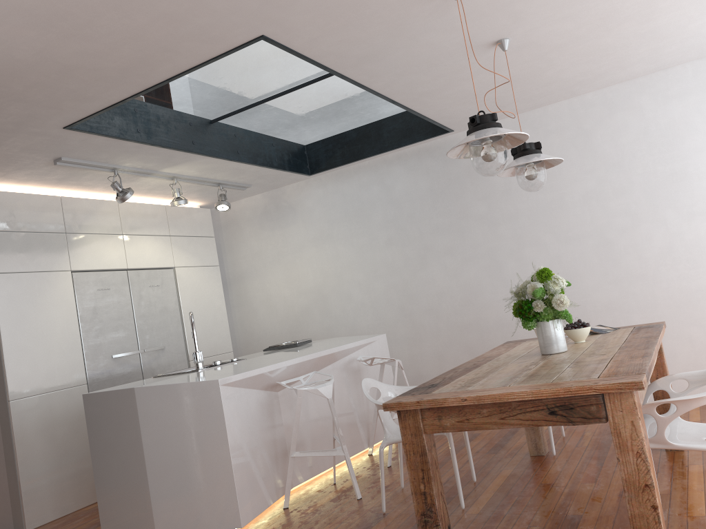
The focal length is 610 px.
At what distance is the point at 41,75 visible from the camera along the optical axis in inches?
117

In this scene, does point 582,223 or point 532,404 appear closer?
point 532,404

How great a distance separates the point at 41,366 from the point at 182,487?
6.02 ft

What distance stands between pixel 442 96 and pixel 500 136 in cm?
177

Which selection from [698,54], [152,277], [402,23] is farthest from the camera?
[152,277]

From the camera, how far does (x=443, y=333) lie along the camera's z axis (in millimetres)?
5533

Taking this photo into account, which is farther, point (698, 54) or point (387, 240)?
point (387, 240)

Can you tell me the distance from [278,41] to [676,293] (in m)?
3.49

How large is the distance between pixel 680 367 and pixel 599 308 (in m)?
0.72

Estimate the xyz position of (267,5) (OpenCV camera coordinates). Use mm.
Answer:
(-374, -1142, 2689)

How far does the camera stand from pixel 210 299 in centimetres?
625

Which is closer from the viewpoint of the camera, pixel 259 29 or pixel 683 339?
pixel 259 29

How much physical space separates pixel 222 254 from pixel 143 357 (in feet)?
5.60

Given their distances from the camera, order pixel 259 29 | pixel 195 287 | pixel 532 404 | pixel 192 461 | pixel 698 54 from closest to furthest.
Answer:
pixel 532 404 → pixel 259 29 → pixel 192 461 → pixel 698 54 → pixel 195 287

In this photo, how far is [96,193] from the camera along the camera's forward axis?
5318mm

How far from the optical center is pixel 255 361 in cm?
420

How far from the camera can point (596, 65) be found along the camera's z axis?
4.27 meters

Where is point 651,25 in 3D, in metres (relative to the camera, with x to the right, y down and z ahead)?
(1.81, -1.45, 3.70)

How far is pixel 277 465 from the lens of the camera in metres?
3.83

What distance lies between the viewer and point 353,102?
5064 millimetres

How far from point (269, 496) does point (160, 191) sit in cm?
314

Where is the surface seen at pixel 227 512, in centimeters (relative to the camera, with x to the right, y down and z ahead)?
(-69, 137, 336)

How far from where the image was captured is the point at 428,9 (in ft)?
9.84
